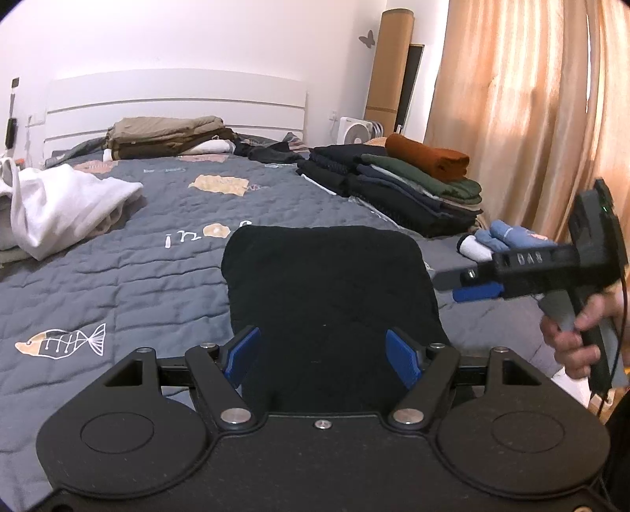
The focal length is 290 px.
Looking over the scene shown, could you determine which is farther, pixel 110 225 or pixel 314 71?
pixel 314 71

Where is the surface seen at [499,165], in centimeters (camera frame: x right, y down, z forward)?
(91.0, -49.2, 127.9)

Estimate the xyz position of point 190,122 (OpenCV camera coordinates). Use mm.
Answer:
(-659, -683, 1242)

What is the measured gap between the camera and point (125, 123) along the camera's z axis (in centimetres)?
106.0

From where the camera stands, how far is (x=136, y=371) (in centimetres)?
7.6

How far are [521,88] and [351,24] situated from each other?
4.395ft

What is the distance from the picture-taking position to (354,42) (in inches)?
69.04

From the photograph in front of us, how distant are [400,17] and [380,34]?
222 millimetres

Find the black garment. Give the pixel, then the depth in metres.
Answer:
(330, 283), 0.258 metres

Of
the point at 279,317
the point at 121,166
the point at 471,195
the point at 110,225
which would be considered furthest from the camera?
the point at 121,166

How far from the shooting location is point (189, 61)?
1.282 meters

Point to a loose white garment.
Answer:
(67, 204)

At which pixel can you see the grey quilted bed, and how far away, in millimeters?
(138, 275), 371 millimeters

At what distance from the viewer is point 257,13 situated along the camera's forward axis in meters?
1.330

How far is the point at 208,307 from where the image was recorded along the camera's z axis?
1.144 feet

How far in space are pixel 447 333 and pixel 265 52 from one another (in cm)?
187.4

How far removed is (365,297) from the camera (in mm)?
250

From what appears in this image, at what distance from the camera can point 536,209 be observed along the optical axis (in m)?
1.124

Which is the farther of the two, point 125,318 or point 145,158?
point 145,158

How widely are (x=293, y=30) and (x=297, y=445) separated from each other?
2131mm
